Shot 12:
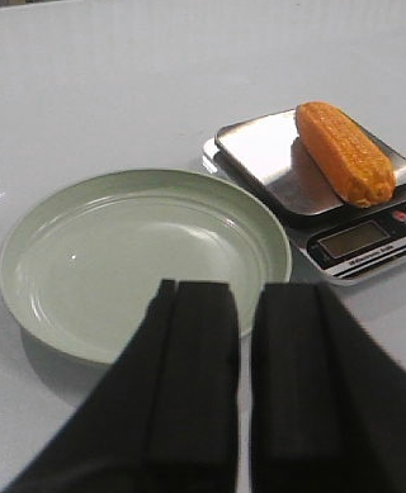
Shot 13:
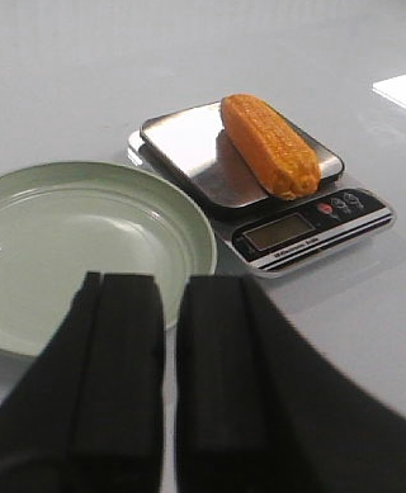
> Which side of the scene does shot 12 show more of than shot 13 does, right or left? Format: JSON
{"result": "left"}
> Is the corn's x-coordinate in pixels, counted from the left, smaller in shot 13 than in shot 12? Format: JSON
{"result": "yes"}
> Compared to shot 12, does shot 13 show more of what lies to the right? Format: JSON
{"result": "yes"}
